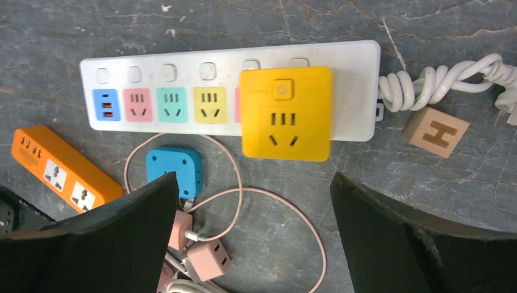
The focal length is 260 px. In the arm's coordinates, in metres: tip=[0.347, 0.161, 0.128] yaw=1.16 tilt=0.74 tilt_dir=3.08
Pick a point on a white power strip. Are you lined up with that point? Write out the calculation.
White power strip: at (139, 86)
Spot straight below the gripper: (268, 163)
Gap right in the image ~ -0.153 m
Gap up in the image ~ 0.052 m
Image right, in the arm's axes = (cos(yaw), sin(yaw)) = (cos(1.16), sin(1.16)) = (0.399, 0.917)
Image up, in the arm's axes = (-sin(yaw), cos(yaw)) = (-0.917, 0.399)
Move = gap right * image right + gap up * image up = -0.153 * (0.399, 0.917) + 0.052 * (-0.917, 0.399) = (-0.109, -0.120) m
New position = tip + move = (0.347, 0.161) + (-0.109, -0.120) = (0.238, 0.041) m
Distance to move = sqrt((-0.109)**2 + (-0.120)**2) = 0.162 m
Lined up (within 0.02 m)? 0.162 >= 0.02, so no
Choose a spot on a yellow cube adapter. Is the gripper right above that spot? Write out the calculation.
Yellow cube adapter: at (286, 94)
Spot straight below the gripper: (268, 163)
Gap right in the image ~ 0.011 m
Gap up in the image ~ 0.046 m
Image right, in the arm's axes = (cos(yaw), sin(yaw)) = (cos(1.16), sin(1.16)) = (0.399, 0.917)
Image up, in the arm's axes = (-sin(yaw), cos(yaw)) = (-0.917, 0.399)
Move = gap right * image right + gap up * image up = 0.011 * (0.399, 0.917) + 0.046 * (-0.917, 0.399) = (-0.038, 0.028) m
New position = tip + move = (0.347, 0.161) + (-0.038, 0.028) = (0.309, 0.189) m
Distance to move = sqrt((-0.038)**2 + 0.028**2) = 0.047 m
Lined up (within 0.02 m)? 0.047 >= 0.02, so no
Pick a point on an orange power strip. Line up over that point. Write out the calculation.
Orange power strip: at (42, 152)
Spot straight below the gripper: (268, 163)
Gap right in the image ~ -0.315 m
Gap up in the image ~ -0.027 m, ignoring height (the point only appears above the landing spot because of the viewpoint)
Image right, in the arm's axes = (cos(yaw), sin(yaw)) = (cos(1.16), sin(1.16)) = (0.399, 0.917)
Image up, in the arm's axes = (-sin(yaw), cos(yaw)) = (-0.917, 0.399)
Move = gap right * image right + gap up * image up = -0.315 * (0.399, 0.917) + (-0.027) * (-0.917, 0.399) = (-0.101, -0.300) m
New position = tip + move = (0.347, 0.161) + (-0.101, -0.300) = (0.246, -0.139) m
Distance to move = sqrt((-0.101)**2 + (-0.300)**2) = 0.317 m
Lined up before the move (within 0.02 m)? 0.317 >= 0.02, so no
